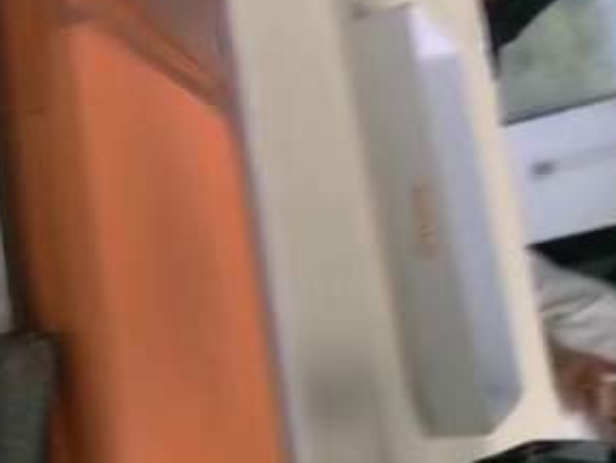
### Quick one: how much further out is the point at (449, 233) than the point at (42, 41)?
a: 0.11 meters
b: 0.16 meters
c: 0.24 meters
d: 0.07 meters
c: 0.24 meters

### 0.1 meters — is the point at (337, 341) closer than that to the camera?
a: Yes
b: No
b: No

### what depth is the point at (205, 72) at
a: 0.89 meters
b: 0.17 meters
c: 0.29 meters
d: 0.51 meters
b: 0.17 meters

### Which is nearer in depth, the point at (63, 188) or the point at (203, 365)?
a: the point at (63, 188)
b: the point at (203, 365)
a: the point at (63, 188)

### Distance of the point at (9, 145) from the lens?
a: 0.51 meters
b: 0.24 meters
c: 0.11 meters
c: 0.11 meters

